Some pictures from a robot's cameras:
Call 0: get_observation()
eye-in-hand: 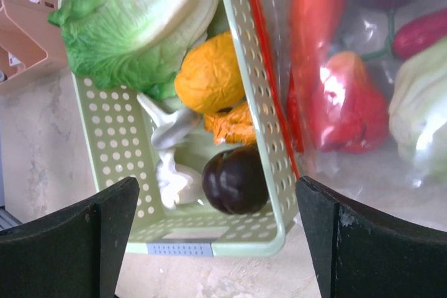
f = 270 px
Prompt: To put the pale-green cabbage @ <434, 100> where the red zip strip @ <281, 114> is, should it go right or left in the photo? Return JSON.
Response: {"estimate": "left"}

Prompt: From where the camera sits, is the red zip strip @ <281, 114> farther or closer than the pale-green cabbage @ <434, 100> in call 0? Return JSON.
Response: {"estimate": "farther"}

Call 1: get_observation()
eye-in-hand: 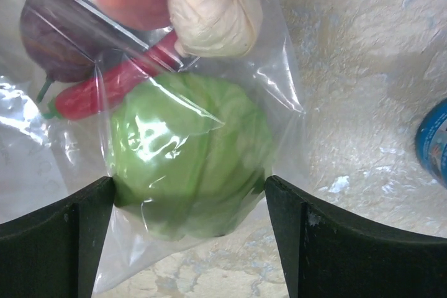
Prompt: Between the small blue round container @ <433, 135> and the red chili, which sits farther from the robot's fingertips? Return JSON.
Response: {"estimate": "small blue round container"}

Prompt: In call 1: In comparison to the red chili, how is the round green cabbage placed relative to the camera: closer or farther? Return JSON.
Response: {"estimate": "closer"}

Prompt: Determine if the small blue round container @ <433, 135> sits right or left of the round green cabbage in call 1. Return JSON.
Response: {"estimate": "right"}

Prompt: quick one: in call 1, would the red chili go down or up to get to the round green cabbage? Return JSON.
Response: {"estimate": "down"}

